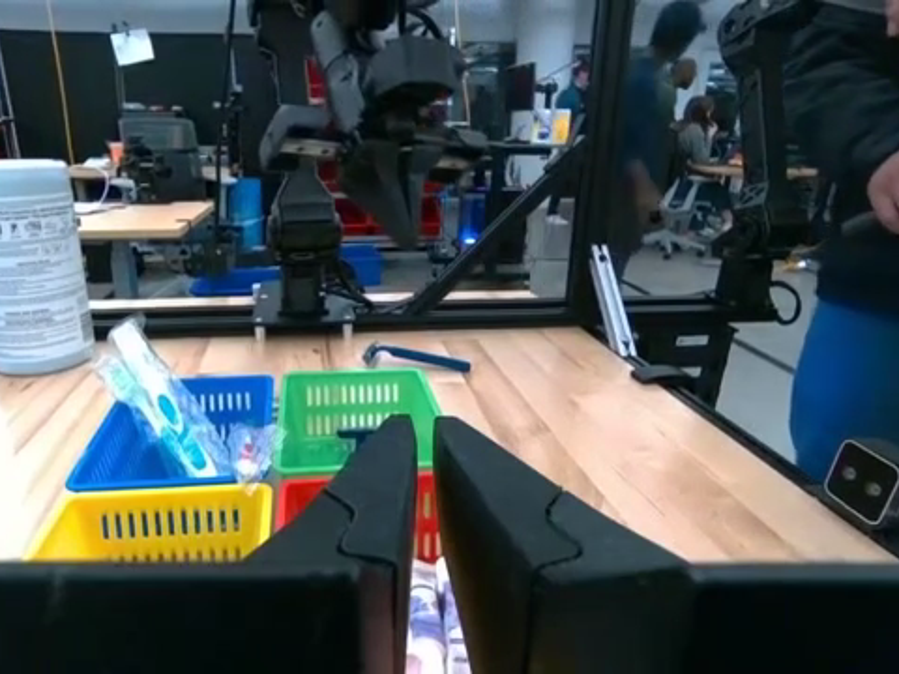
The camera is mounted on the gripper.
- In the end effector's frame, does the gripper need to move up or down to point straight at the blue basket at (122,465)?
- down
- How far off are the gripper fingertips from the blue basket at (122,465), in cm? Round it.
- roughly 33 cm
